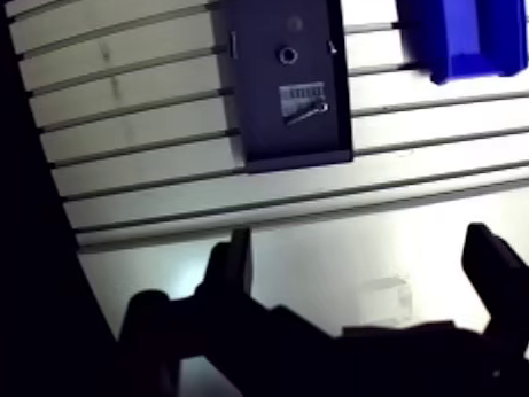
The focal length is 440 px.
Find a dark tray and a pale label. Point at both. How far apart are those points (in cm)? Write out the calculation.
Dark tray: pixel (257, 131), depth ≈ 51.2 cm
Pale label: pixel (297, 93), depth ≈ 49.6 cm
Difference across the image ≈ 6.2 cm
Depth difference = 51.2 - 49.6 = 1.6 cm
Distance = sqrt(difference across the image^2 + depth difference^2) = sqrt(6.2^2 + 1.6^2) = 6.4 cm
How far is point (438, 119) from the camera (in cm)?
51.8
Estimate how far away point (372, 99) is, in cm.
50.6
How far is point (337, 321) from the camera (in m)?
0.628
